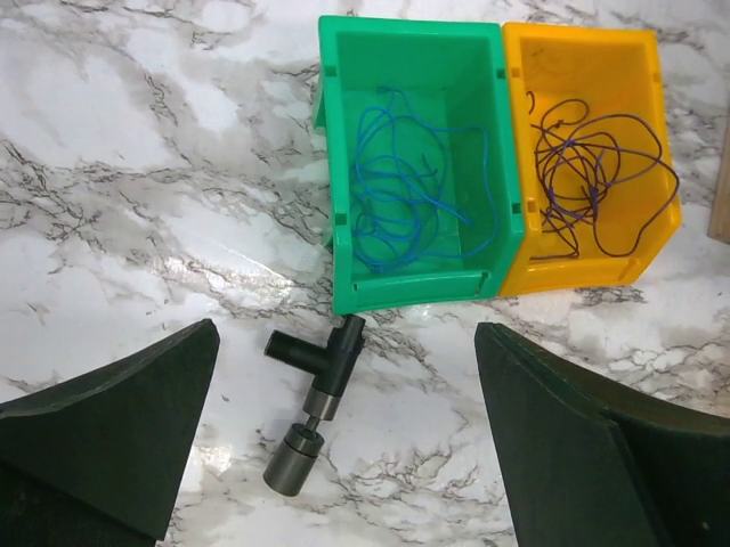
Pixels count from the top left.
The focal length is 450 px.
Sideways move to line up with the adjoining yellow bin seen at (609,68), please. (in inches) 7.5 inches right
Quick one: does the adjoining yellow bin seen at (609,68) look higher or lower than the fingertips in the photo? Higher
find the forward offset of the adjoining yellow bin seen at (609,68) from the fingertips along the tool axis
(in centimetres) Roughly 25.6 centimetres
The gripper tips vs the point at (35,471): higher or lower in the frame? Higher
